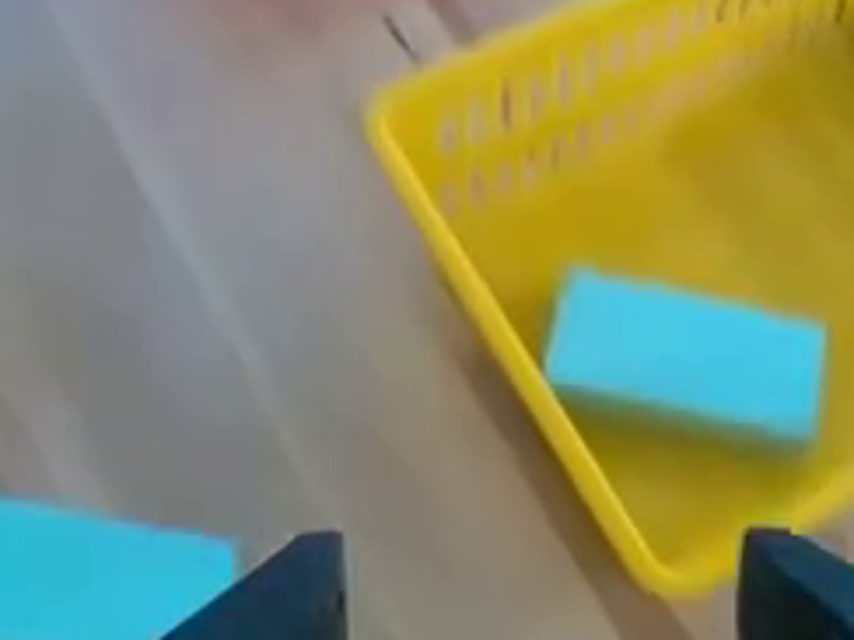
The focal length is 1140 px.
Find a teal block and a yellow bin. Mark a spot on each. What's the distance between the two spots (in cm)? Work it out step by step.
Teal block: pixel (680, 358), depth ≈ 24.9 cm
Yellow bin: pixel (848, 211), depth ≈ 28.3 cm
Gap across the image ≈ 6.2 cm
Depth gap = 28.3 − 24.9 = 3.4 cm
Distance = √(gap across the image² + depth gap²) = √(6.2² + 3.4²) = 7.1 cm
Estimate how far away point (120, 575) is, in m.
0.23
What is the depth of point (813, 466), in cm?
26.1
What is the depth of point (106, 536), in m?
0.23
